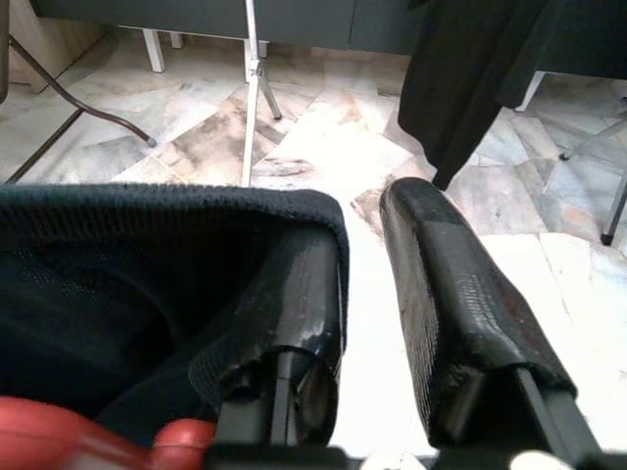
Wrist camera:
Q1. what is distance between point (364,201) and point (311,156)
A. 25.8 centimeters B. 55.6 centimeters
A1. A. 25.8 centimeters

Q2. From the camera, how far is point (483,181)?
A. 478.9 centimeters B. 129.0 centimeters C. 922.9 centimeters D. 248.5 centimeters
A2. B. 129.0 centimeters

Q3. What is the direct line distance between point (92,210) and point (271,247)?
A. 3.3 centimeters B. 6.8 centimeters
A3. A. 3.3 centimeters

Q4. Tell me if point (92,210) is beyond 10 centimeters from the camera.
A. No B. Yes
A4. A. No

